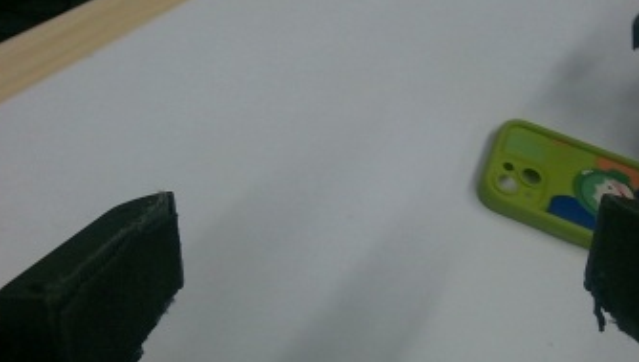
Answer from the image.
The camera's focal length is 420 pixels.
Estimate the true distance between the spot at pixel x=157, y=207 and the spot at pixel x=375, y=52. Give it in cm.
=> 28.7 cm
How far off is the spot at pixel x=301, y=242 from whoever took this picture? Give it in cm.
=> 23.4 cm
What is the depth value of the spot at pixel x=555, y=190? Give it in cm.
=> 24.5 cm
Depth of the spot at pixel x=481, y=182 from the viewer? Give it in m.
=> 0.249 m
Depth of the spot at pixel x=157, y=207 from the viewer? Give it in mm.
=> 80 mm
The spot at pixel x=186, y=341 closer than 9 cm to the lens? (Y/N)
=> N
